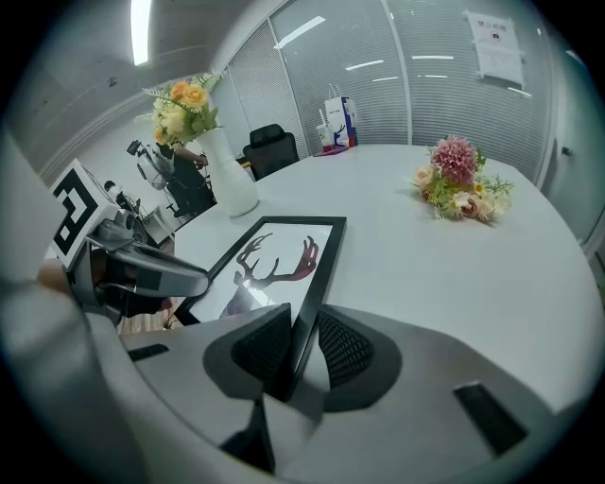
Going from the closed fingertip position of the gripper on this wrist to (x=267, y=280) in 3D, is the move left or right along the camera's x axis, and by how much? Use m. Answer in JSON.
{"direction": "left", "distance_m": 0.030}

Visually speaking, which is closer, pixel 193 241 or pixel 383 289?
pixel 383 289

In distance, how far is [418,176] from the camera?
184 millimetres

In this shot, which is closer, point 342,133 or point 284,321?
point 284,321

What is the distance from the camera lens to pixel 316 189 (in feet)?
1.086

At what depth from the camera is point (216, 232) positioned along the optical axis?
30.2 centimetres

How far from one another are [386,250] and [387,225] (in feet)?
0.155

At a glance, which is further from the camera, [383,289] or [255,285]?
[255,285]

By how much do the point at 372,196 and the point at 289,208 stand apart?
165 millimetres

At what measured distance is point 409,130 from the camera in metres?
0.723

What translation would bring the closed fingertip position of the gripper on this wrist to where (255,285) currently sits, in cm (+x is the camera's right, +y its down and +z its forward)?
(-4.3, -0.4, 3.4)

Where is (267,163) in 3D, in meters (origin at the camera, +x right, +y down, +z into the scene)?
(-0.354, -0.734, 1.263)

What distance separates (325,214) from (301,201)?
8.3 cm

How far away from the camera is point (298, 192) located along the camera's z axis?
1.127 ft

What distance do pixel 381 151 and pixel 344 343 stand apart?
67.3cm

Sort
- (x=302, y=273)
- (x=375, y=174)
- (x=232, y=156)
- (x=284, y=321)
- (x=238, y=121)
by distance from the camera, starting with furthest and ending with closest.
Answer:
(x=238, y=121) → (x=375, y=174) → (x=232, y=156) → (x=302, y=273) → (x=284, y=321)

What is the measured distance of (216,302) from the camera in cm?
13.5

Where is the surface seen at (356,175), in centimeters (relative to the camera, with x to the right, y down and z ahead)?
(14.0, -16.7, 34.4)

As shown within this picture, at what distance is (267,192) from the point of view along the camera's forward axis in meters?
0.414

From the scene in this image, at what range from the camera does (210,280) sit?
152 millimetres

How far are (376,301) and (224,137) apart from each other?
39.5cm

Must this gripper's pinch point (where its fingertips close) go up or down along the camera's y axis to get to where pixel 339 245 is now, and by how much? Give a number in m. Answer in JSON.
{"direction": "up", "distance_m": 0.046}

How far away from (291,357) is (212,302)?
103 millimetres

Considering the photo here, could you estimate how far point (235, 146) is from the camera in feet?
8.309

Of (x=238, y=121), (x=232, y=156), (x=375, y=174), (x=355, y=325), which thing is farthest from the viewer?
(x=238, y=121)

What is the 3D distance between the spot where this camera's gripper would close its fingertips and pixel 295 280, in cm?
3.1

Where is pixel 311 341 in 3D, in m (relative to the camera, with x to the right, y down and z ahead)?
(0.007, 0.087, 0.105)
